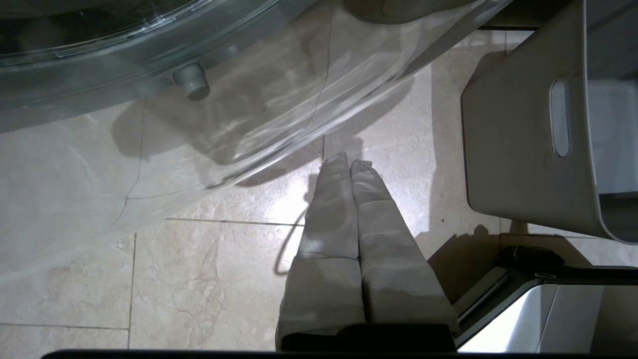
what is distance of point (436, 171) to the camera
It's about 61.7 centimeters away.

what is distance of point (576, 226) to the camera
It's about 34.5 centimeters away.

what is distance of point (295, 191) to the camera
It's about 61.6 centimeters away.

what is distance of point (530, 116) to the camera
It's about 39.2 centimeters away.

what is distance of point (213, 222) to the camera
It's about 61.4 centimeters away.

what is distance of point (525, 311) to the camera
It's about 35.1 centimeters away.

